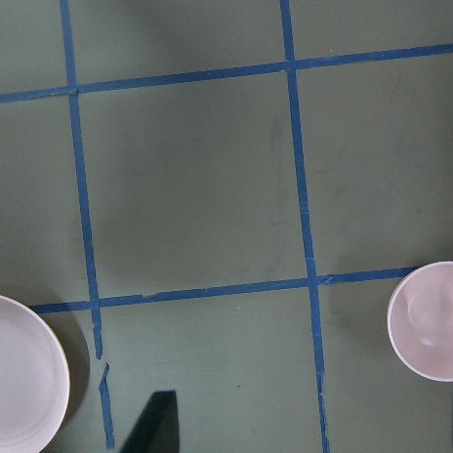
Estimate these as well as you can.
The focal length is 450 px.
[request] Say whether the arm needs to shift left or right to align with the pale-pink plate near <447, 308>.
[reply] right
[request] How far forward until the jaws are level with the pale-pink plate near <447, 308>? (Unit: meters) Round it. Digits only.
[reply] 0.33
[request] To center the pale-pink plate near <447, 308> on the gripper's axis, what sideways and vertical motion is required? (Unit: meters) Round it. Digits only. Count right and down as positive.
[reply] (0.17, 0.06)
